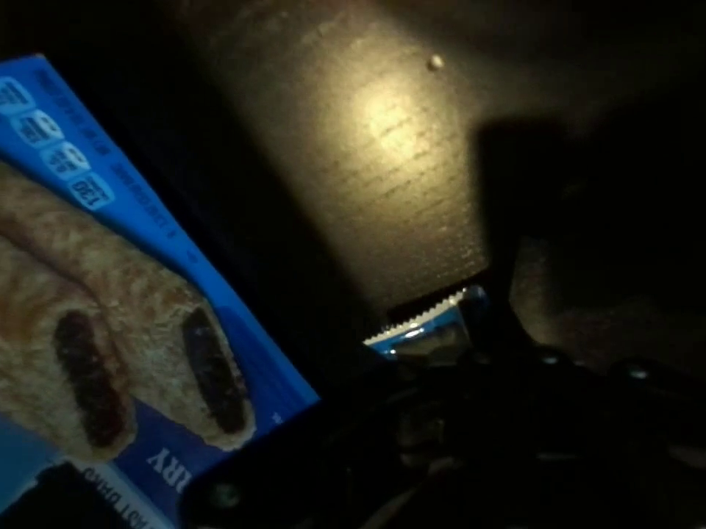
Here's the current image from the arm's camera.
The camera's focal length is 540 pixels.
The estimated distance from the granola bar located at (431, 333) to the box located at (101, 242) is 11.1 centimetres.
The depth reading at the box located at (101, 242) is 17.2 centimetres.
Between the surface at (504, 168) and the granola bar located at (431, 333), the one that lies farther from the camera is the granola bar located at (431, 333).
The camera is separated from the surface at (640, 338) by 16.7 centimetres.
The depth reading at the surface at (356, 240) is 18.5 centimetres.
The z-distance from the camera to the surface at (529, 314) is 17.7 centimetres.
